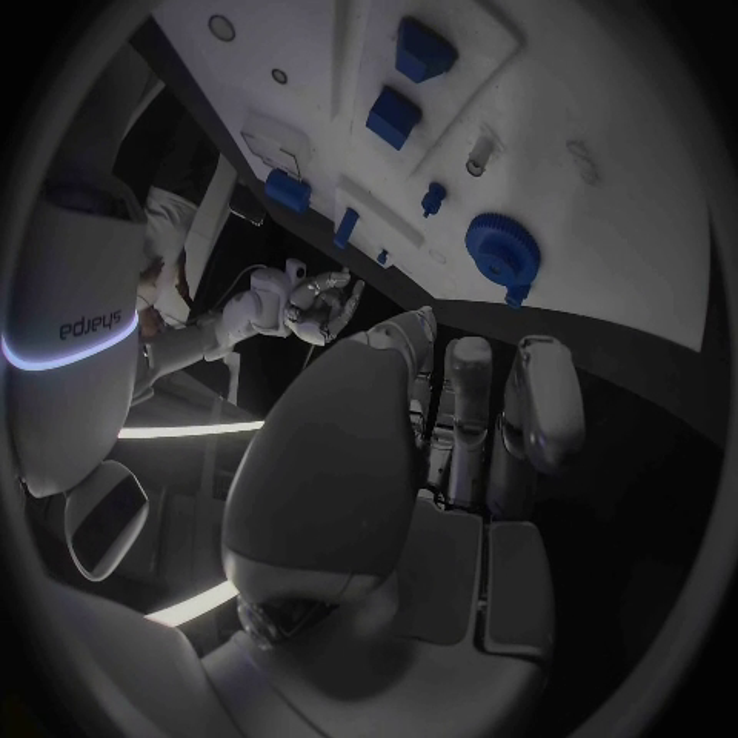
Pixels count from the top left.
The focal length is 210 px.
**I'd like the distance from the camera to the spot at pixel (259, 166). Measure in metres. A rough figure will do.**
around 0.22 metres

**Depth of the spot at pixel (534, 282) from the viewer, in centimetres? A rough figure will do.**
around 13 centimetres

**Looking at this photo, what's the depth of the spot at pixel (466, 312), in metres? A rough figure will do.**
around 0.31 metres

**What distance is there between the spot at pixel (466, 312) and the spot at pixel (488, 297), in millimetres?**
around 105 millimetres

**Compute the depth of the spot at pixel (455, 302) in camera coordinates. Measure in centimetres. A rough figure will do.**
around 30 centimetres

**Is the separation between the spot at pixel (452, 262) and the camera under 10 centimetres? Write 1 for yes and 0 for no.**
0

